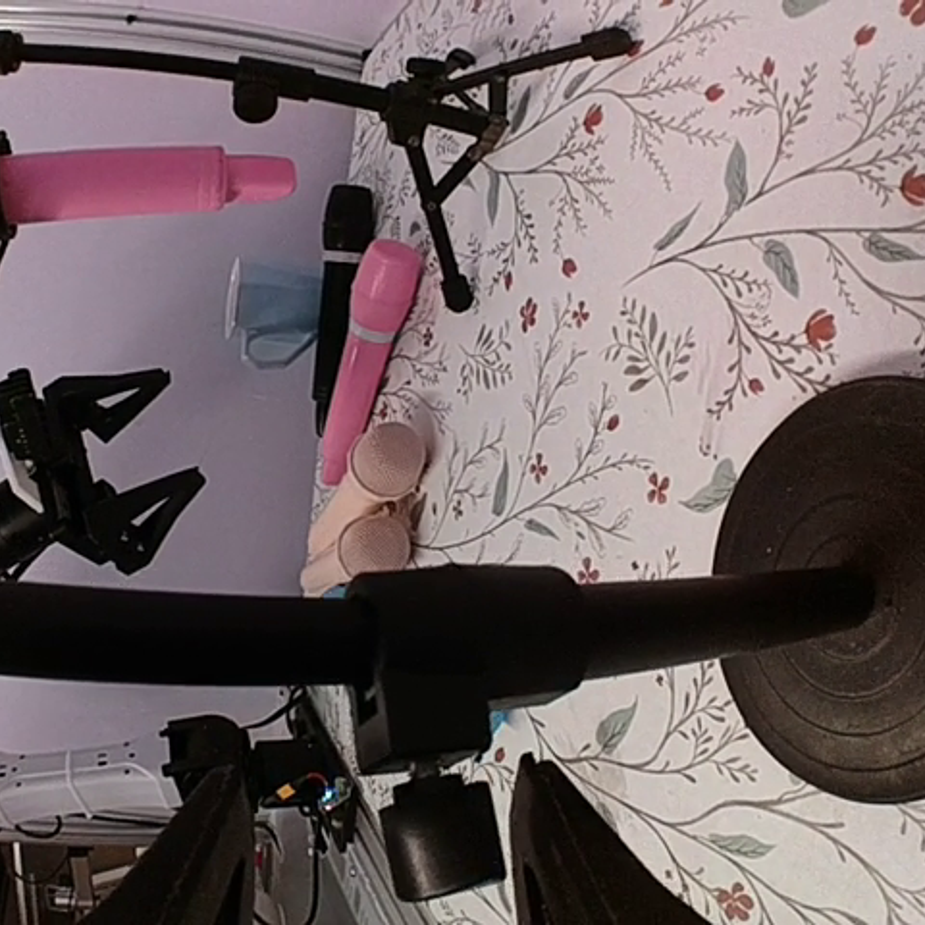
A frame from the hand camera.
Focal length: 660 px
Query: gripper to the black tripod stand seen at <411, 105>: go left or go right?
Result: Right.
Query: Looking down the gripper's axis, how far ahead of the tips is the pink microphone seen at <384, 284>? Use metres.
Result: 0.391 m.
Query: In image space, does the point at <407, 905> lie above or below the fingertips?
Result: Below.
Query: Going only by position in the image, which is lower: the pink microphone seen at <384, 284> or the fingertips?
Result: The fingertips.
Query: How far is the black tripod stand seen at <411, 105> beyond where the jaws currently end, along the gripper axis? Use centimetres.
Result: 29.5 cm.
